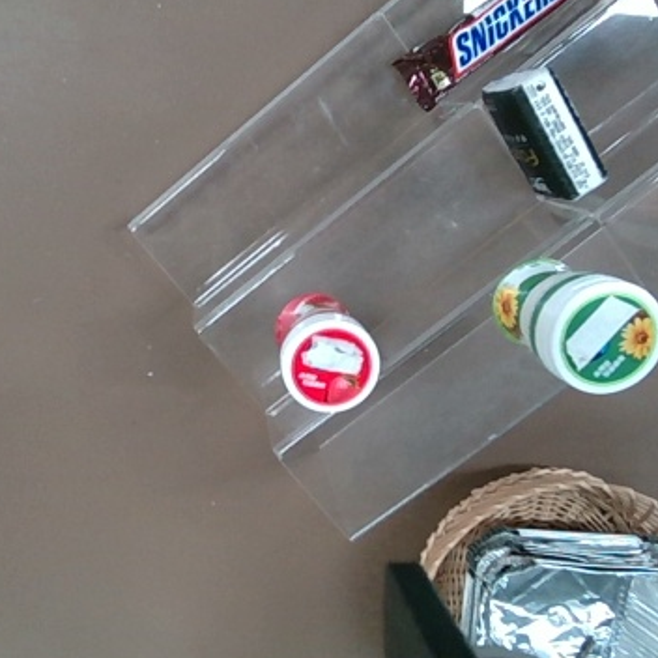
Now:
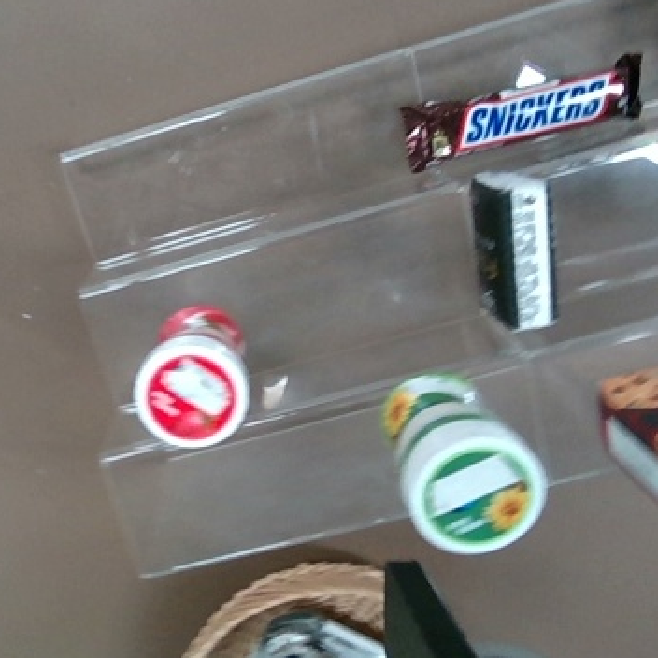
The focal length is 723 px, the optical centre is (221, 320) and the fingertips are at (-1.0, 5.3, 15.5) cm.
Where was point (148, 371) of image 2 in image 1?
[287, 360]
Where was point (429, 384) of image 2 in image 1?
[523, 272]
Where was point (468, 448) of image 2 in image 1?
[582, 302]
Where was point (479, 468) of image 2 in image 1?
[599, 313]
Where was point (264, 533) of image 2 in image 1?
[437, 460]
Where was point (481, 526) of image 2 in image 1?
[623, 360]
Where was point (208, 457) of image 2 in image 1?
[364, 414]
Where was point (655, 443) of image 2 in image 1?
out of view
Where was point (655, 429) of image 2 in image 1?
out of view
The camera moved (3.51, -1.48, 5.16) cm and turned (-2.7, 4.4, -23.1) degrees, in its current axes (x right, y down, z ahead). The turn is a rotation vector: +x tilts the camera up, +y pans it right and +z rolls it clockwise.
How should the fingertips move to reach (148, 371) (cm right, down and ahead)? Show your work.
Match in image 1: (287, 360)
Lens distortion: small
Corrected for the turn = (287, 360) rotated by (2.7, -4.4, 23.1) degrees = (219, 338)
Shift in x = 219 - 148 = 71 px
Pixels from centre = 219 - 221 = -2 px
Depth = (focal length × move right - pixels from centre × move ahead) / shift = (723 × 3.51 - (-2) × 5.16) / 71 = (2537.73 - (-10.32)) / 71 = 2548.05 / 71 = 35.9 cm
Right of the camera = (x - centre x) × depth / focal length = (148 - 221) × 35.9 / 723 = -3.6 cm
Down from the camera = (y - centre y) × depth / focal length = (371 - 320) × 35.9 / 723 = 2.5 cm
Offset = (right, down, depth) - fingertips = (-3.6, 2.5, 35.9) - (-1.0, 5.3, 15.5) = (-2.6, -2.8, 20.4) cm
Between the fingers? no
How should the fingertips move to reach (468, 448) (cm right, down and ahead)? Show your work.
Match in image 1: (582, 302)
Lens distortion: small
Corrected for the turn = (582, 302) rotated by (2.7, -4.4, 23.1) degrees = (501, 397)
Shift in y = 397 - 448 = -51 px
Pixels from centre = 397 - 320 = 77 px
Depth = (focal length × move down - pixels from centre × move ahead) / shift = (723 × (-1.48) - 77 × 5.16) / (-51) = (-1070.04 - 397.32) / (-51) = -1467.36 / (-51) = 28.8 cm
Right of the camera = (x - centre x) × depth / focal length = (468 - 221) × 28.8 / 723 = 9.8 cm
Down from the camera = (y - centre y) × depth / focal length = (448 - 320) × 28.8 / 723 = 5.1 cm
Offset = (right, down, depth) - fingertips = (9.8, 5.1, 28.8) - (-1.0, 5.3, 15.5) = (10.8, -0.2, 13.3) cm
Between the fingers? no
